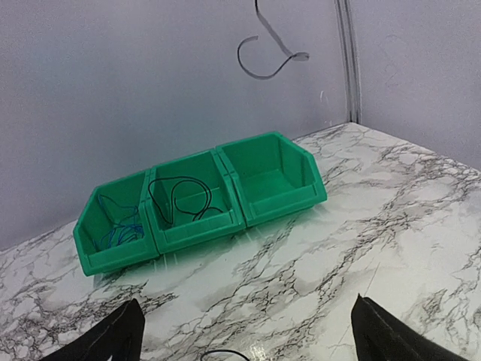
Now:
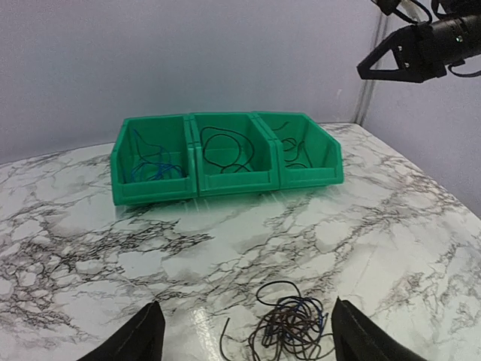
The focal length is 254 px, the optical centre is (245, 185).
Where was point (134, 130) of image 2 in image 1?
[105, 196]
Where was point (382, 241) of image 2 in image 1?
[385, 260]
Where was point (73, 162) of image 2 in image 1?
[64, 237]
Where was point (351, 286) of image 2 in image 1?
[339, 332]
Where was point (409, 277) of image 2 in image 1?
[426, 301]
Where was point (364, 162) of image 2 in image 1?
[361, 163]
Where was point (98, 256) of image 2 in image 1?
[76, 327]
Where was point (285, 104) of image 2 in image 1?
[265, 126]
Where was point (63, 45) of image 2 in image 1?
[31, 131]
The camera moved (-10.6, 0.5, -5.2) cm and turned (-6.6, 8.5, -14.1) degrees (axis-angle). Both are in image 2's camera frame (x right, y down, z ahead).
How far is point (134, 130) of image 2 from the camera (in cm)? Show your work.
Match in image 1: (105, 196)
Lens distortion: too large to triangulate
Estimated depth ≈ 42.7 cm
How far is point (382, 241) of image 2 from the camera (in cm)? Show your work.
Match in image 1: (385, 260)
Lens distortion: too large to triangulate
Estimated depth ≈ 34.0 cm
